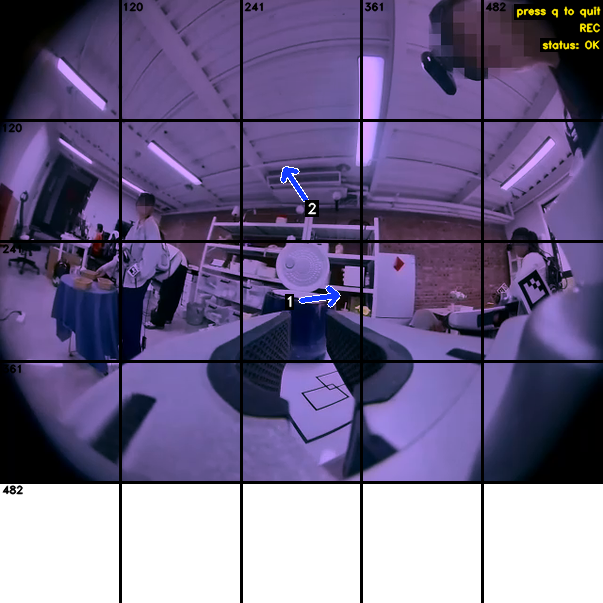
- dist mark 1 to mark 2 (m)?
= 2.34
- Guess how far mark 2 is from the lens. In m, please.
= 2.33
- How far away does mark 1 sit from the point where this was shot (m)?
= 2.21
